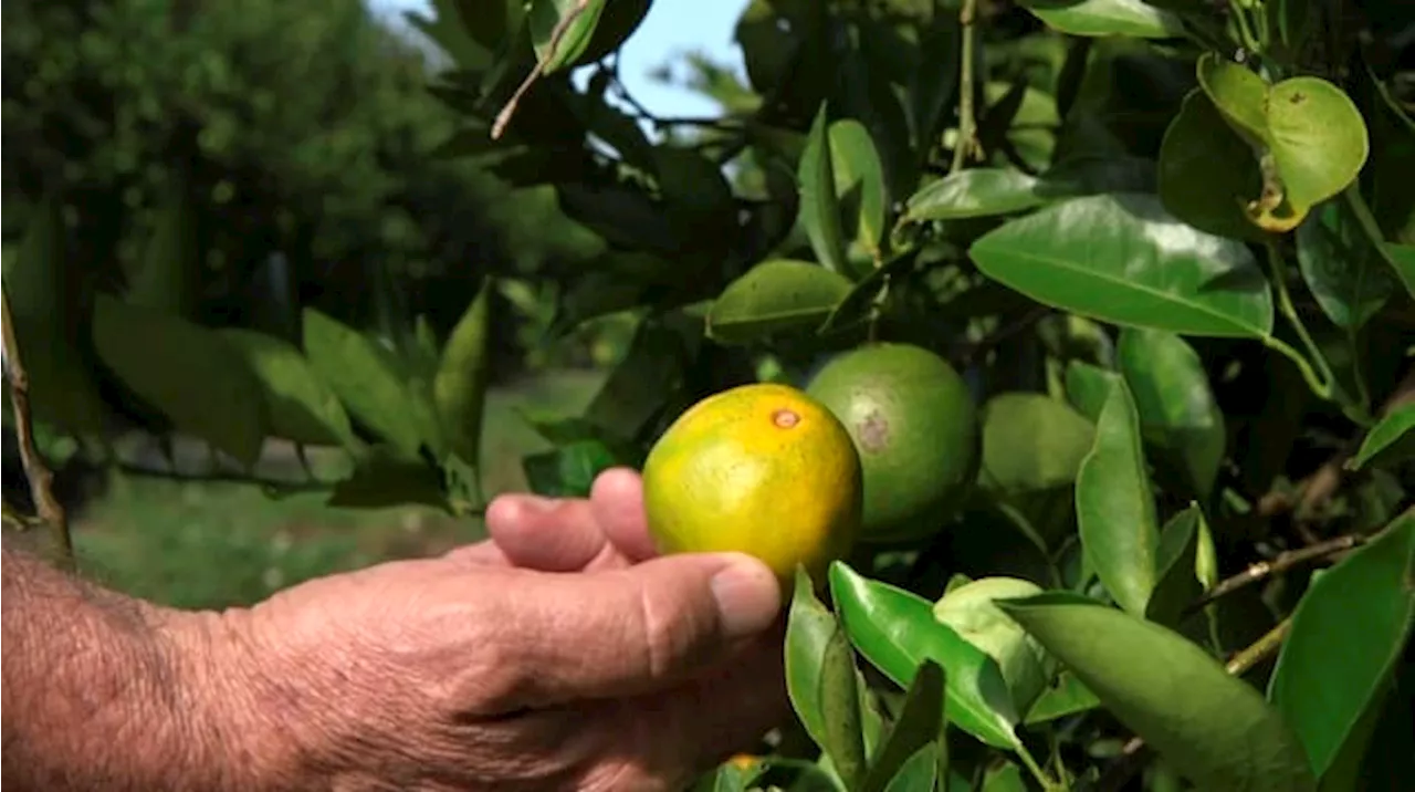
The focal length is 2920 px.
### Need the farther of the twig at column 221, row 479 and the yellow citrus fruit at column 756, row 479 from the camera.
the twig

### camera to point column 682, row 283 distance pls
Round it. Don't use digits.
forty inches

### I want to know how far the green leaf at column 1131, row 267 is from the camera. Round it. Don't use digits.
thirty-one inches

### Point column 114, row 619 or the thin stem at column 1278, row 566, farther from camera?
point column 114, row 619

